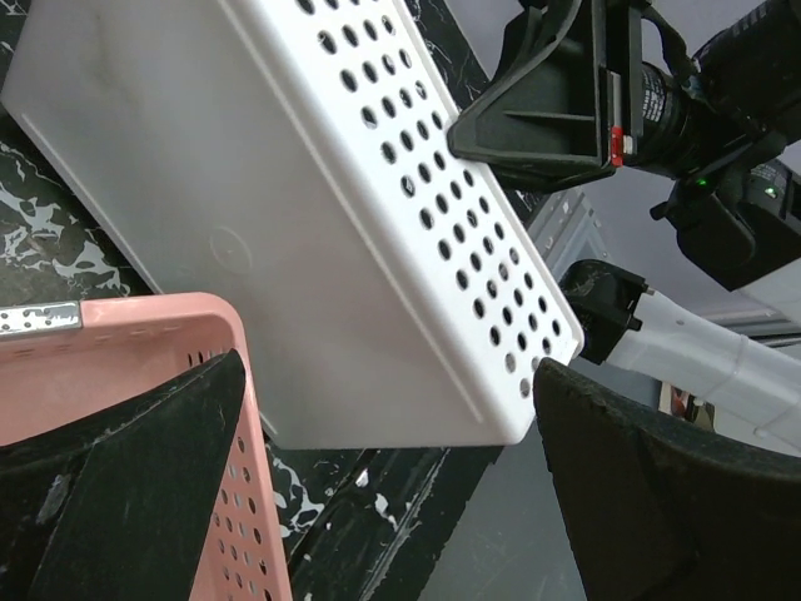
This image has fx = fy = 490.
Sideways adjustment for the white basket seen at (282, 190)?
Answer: It's 4.6 cm left.
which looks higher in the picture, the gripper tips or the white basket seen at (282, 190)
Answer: The white basket seen at (282, 190) is higher in the picture.
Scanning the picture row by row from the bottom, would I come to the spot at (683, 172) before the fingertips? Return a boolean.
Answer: False.
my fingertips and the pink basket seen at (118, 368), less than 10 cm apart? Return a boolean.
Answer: false
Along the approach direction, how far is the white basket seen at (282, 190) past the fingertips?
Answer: 9.0 cm along the approach axis.
